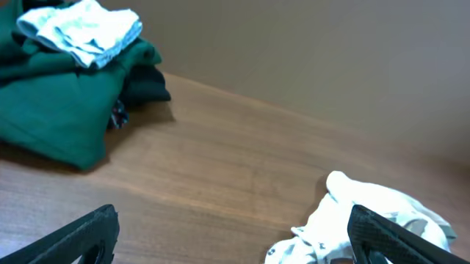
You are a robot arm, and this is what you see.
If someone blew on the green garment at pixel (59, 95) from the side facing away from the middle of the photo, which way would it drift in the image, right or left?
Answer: right
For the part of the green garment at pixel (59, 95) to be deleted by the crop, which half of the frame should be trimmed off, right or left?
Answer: left
